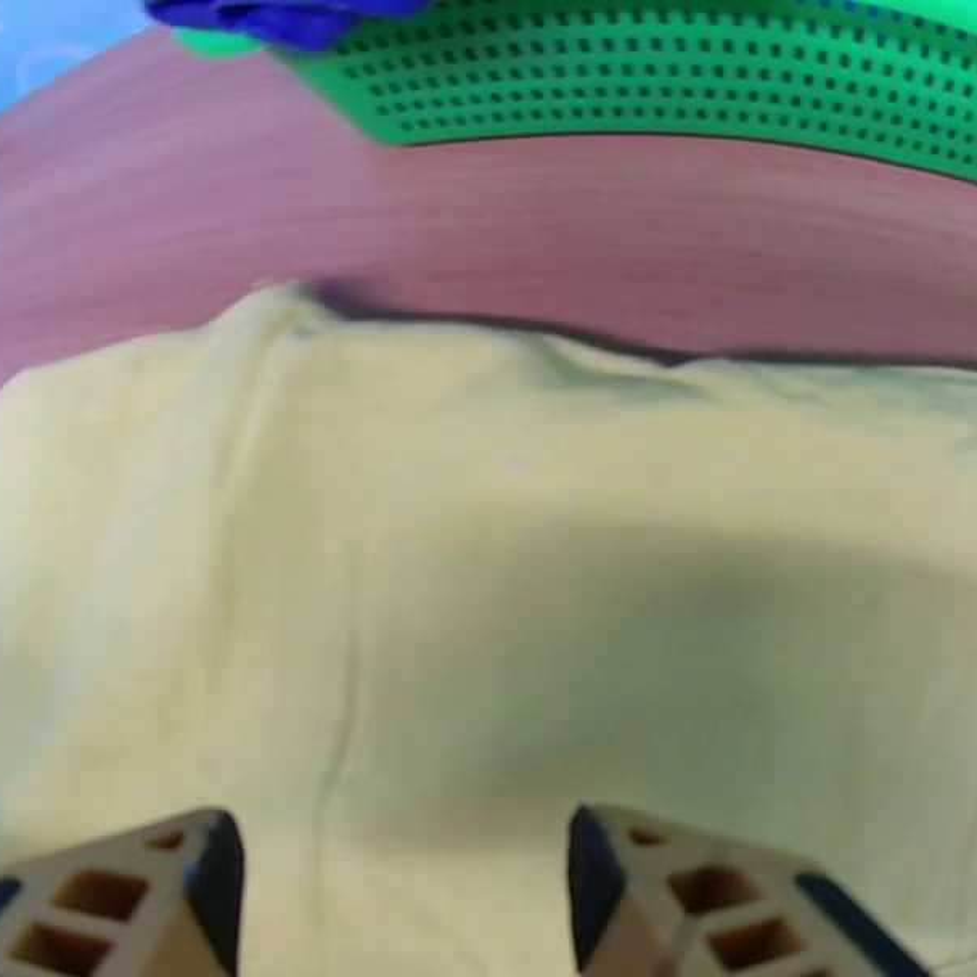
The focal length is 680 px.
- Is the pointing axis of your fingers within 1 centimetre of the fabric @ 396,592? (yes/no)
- no
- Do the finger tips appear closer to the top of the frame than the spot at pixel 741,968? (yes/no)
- Yes.
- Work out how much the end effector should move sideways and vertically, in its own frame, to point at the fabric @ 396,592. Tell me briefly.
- It's 0.5 centimetres to the left and 2.2 centimetres down.
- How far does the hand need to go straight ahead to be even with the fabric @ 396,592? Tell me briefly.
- 9.7 centimetres in the pointing direction.
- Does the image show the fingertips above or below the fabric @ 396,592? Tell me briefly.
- In the image, the fingertips are below the fabric @ 396,592.
